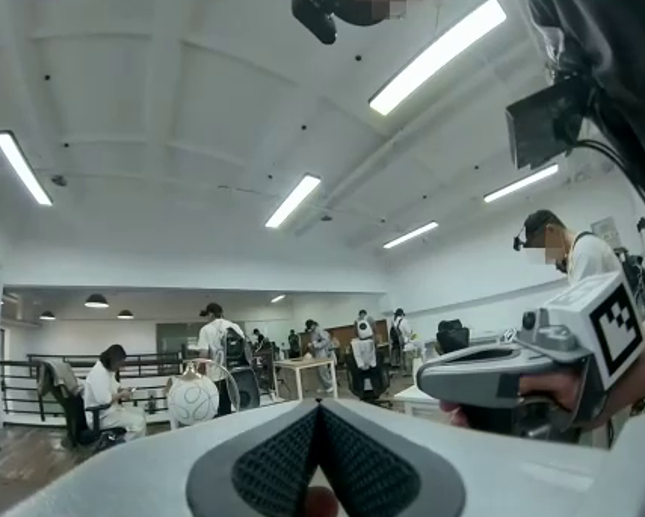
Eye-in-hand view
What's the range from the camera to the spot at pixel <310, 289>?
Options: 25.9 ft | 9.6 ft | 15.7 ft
15.7 ft
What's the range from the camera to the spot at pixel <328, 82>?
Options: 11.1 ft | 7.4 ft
7.4 ft
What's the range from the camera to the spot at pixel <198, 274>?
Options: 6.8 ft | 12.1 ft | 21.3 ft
12.1 ft
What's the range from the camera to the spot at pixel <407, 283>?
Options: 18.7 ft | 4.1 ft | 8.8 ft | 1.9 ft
18.7 ft
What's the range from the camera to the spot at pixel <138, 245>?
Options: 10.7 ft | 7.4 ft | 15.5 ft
10.7 ft
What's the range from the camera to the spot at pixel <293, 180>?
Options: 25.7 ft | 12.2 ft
12.2 ft
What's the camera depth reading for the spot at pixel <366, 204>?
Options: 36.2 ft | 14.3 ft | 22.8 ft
14.3 ft
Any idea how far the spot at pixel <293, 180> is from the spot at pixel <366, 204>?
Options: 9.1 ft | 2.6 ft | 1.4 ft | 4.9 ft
4.9 ft
